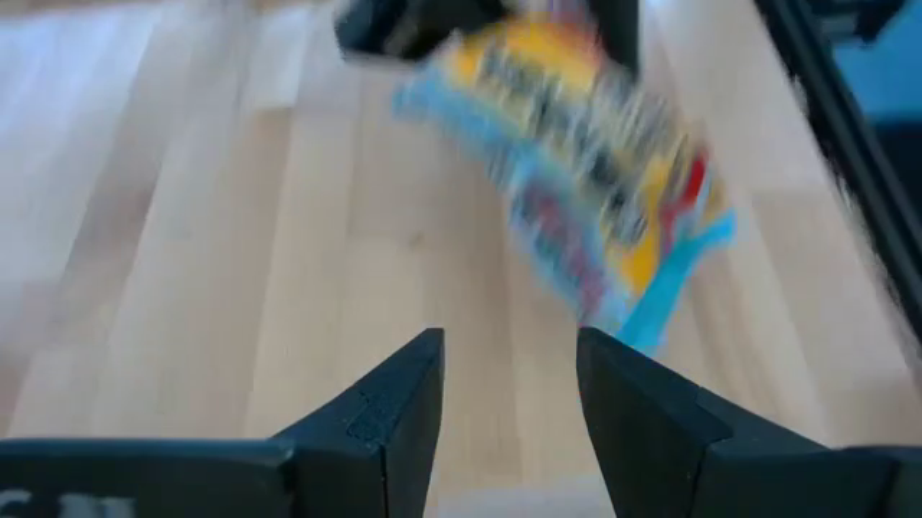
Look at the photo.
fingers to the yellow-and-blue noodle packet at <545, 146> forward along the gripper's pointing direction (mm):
51
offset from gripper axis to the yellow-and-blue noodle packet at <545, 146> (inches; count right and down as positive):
0.6, -1.6
